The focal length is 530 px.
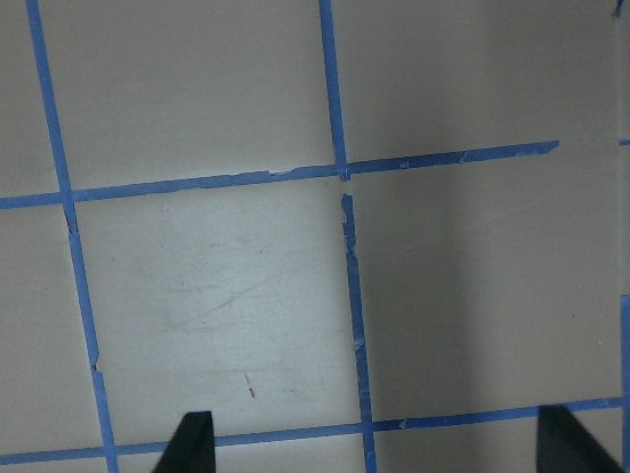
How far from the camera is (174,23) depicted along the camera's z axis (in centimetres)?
43.6

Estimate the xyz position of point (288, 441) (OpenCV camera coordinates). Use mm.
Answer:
(-25, 191, 496)

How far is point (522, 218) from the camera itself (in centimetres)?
45.5

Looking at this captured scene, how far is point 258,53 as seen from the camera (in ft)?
1.438

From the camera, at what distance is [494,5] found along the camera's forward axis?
42.7 cm

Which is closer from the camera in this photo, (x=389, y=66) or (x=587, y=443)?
(x=587, y=443)

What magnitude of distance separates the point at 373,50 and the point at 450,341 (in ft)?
0.859

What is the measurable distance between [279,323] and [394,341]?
0.105 m

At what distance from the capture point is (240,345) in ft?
1.581

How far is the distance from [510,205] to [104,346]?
0.382m

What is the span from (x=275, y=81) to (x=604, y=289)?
1.117 ft

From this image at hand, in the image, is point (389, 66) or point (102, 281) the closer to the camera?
point (389, 66)

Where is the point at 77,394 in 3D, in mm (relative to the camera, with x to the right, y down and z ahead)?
(-218, 145, 494)

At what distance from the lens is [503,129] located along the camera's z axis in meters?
0.443

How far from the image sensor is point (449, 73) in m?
0.437

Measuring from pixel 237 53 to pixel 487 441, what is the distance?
1.356ft

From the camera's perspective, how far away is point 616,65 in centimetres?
43.2

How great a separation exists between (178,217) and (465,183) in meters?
0.250

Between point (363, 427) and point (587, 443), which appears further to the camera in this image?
point (363, 427)

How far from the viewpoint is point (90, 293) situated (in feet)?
1.565

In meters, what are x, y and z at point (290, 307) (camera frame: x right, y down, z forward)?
(-0.022, 0.064, 0.474)
